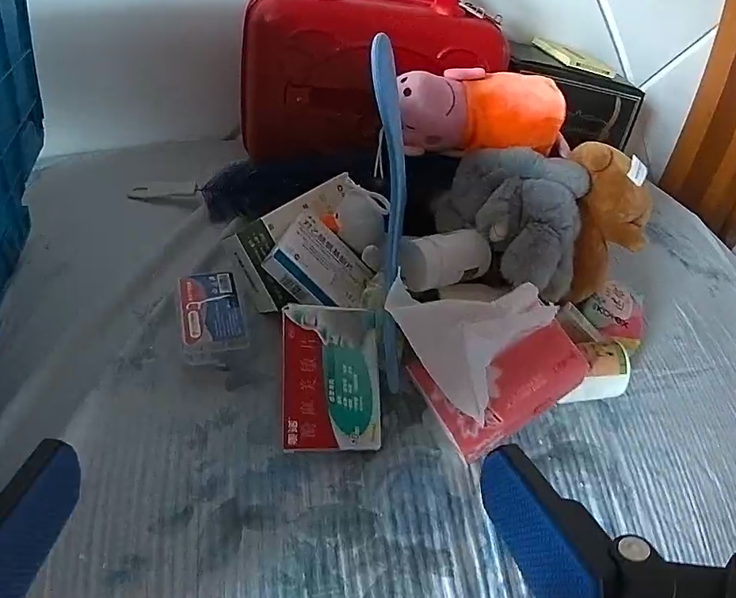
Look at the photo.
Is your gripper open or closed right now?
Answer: My gripper is open.
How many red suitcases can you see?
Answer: There is one red suitcase.
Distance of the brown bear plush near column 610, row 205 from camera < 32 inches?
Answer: Yes.
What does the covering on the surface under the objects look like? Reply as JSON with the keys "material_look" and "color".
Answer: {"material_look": "wrinkled, shiny plastic-like sheet", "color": "grayish with blue patches"}
